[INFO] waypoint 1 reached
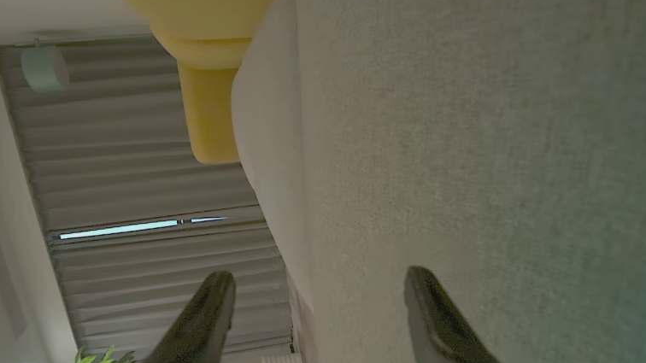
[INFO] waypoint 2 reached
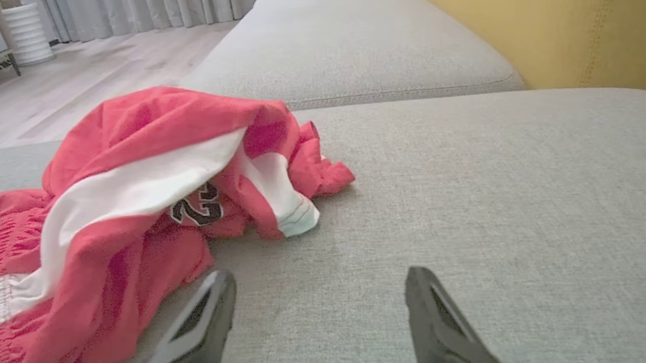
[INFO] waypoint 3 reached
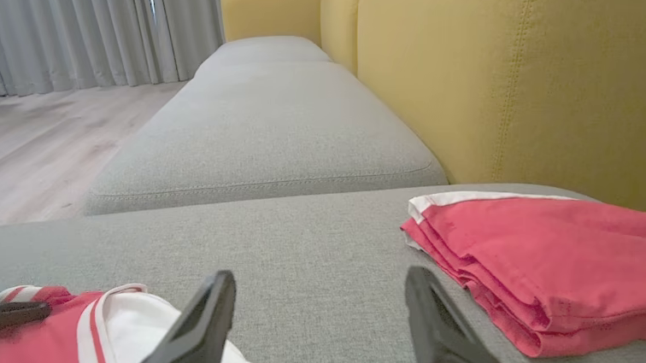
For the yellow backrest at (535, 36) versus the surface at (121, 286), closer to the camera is the surface at (121, 286).
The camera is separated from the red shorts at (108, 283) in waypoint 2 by 0.17 metres.
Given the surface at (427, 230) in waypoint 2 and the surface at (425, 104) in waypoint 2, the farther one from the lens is the surface at (425, 104) in waypoint 2.
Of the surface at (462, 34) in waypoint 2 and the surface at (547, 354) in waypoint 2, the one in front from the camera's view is the surface at (547, 354) in waypoint 2.
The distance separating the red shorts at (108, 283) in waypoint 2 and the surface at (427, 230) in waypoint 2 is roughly 0.17 metres.
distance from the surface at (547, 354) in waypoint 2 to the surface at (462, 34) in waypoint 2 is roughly 0.73 metres
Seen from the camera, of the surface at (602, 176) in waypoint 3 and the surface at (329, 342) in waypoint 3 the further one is the surface at (602, 176) in waypoint 3.
